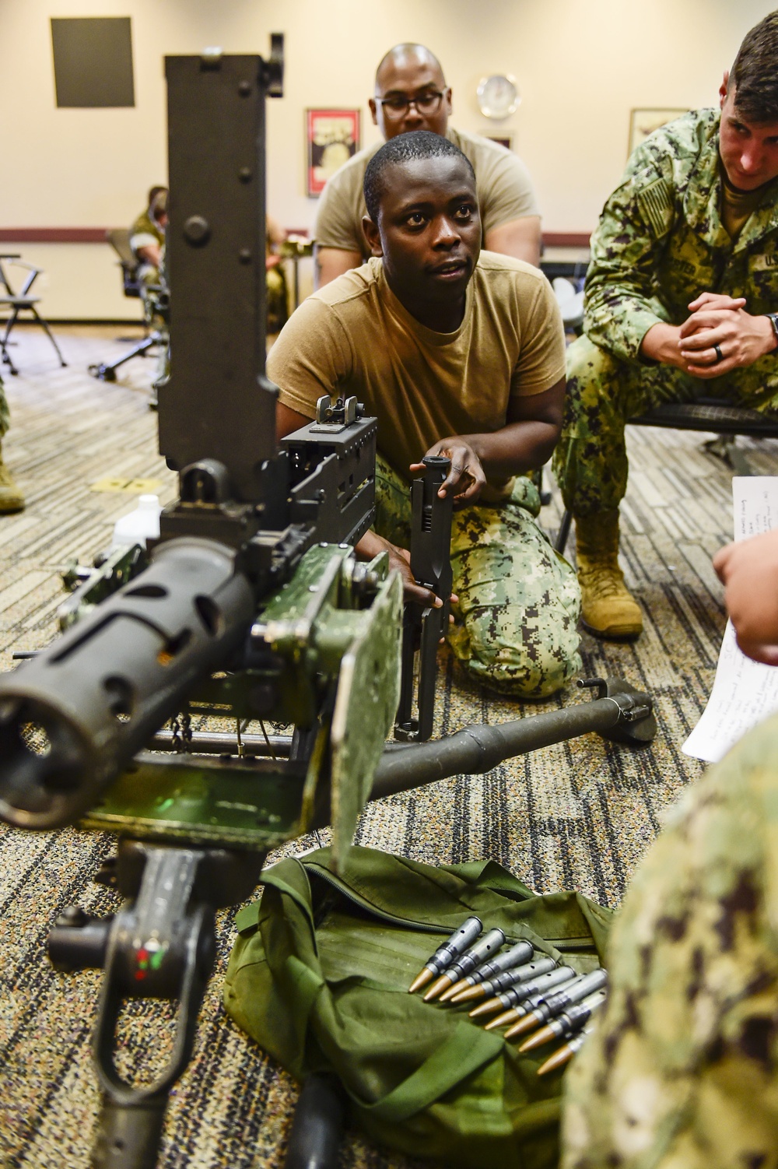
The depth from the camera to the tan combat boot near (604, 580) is 7.9 feet.
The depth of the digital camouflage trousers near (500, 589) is 7.0 feet.
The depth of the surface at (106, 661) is 3.5 feet.
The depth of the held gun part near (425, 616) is 6.0 feet.
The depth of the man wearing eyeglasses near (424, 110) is 8.8 feet.
